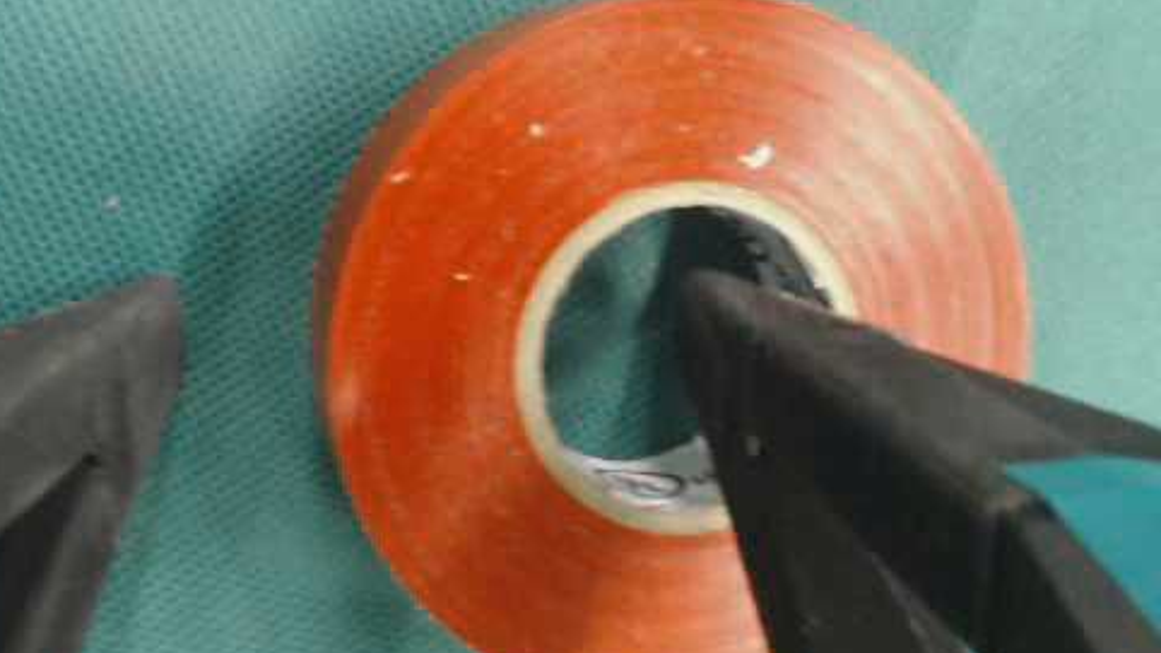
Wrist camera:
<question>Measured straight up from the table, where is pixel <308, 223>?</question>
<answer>~0 cm</answer>
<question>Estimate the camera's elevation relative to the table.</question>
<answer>~16 cm</answer>
